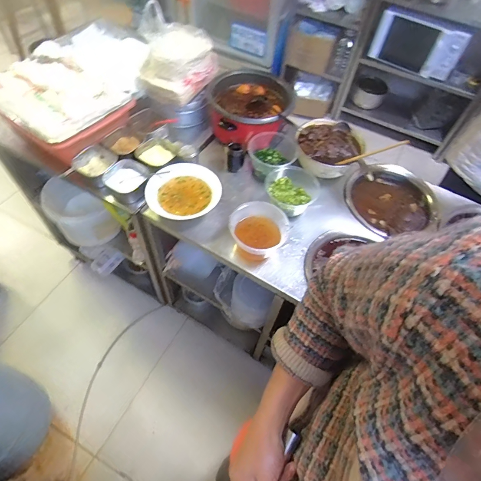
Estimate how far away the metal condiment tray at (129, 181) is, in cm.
90.8
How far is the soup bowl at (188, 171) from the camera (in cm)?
87.8
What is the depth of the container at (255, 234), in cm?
82.3
